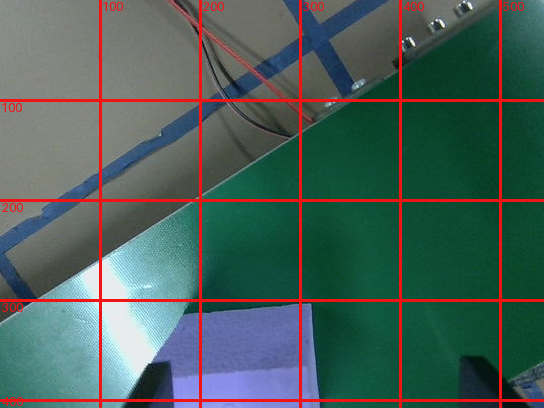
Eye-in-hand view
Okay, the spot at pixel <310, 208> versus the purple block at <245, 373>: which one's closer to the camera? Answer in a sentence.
The purple block at <245, 373> is nearer.
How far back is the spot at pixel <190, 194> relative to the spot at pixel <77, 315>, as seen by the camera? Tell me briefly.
Just about 6.1 centimetres.
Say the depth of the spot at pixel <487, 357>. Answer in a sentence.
The camera is 21.7 centimetres from the spot at pixel <487, 357>.
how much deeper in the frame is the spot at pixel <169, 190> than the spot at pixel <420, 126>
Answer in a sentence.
The spot at pixel <169, 190> is 8.2 centimetres farther back.
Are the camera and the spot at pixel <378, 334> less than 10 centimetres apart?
No.
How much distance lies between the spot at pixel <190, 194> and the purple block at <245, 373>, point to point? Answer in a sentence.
I'd say 14.0 centimetres.
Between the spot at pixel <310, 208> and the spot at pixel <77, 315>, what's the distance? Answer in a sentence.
I'd say 12.2 centimetres.
